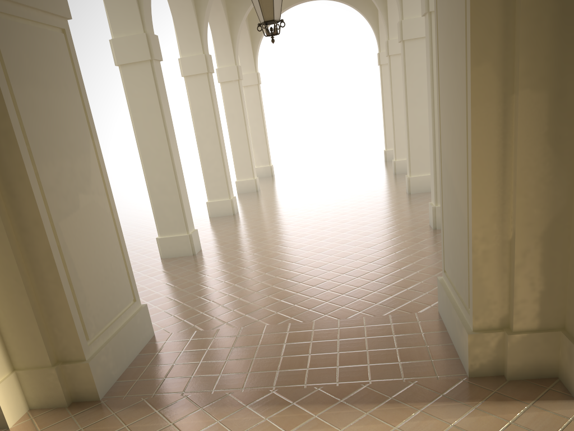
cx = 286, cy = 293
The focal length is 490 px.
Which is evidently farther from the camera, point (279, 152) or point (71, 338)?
point (279, 152)

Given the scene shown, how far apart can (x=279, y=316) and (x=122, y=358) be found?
1.95m

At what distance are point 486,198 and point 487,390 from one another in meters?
1.58

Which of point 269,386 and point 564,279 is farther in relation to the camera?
point 269,386

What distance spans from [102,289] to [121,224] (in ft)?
32.5

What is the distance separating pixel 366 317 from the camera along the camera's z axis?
582 centimetres

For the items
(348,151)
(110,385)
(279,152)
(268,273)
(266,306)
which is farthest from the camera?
(279,152)

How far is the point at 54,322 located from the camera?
4648 millimetres

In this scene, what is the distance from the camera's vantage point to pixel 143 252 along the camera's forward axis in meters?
10.6

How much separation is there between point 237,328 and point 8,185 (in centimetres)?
290

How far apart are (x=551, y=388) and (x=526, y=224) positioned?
1.36 meters

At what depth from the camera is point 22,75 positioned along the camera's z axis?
4.19 metres

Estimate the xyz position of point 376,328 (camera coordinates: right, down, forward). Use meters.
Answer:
(1.01, 0.39, 5.50)

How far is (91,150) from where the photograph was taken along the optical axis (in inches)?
205

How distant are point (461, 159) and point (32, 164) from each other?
12.0 ft

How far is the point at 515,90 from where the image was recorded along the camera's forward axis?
3.50m

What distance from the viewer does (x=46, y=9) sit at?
4.57 m

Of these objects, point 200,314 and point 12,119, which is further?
point 200,314

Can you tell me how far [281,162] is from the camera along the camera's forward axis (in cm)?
2554

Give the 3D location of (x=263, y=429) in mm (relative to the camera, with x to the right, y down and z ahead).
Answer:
(-191, 1112, 4029)

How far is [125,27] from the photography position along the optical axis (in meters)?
8.44

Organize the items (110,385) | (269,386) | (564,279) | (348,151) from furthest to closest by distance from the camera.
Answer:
(348,151) → (110,385) → (269,386) → (564,279)

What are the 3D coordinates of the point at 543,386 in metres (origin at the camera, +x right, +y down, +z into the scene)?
(2.12, 0.76, 4.05)
